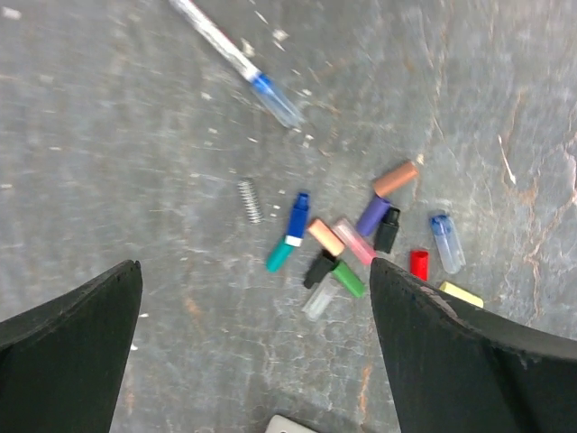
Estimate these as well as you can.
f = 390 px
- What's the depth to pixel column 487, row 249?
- 28.9 centimetres
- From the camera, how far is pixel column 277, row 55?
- 27.1 centimetres
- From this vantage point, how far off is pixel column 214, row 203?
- 32.0 centimetres
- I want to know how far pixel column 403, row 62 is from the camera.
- 25.8 centimetres
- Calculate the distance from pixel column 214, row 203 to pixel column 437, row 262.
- 18.0 centimetres
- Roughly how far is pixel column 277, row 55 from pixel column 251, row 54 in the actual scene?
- 1.9 centimetres
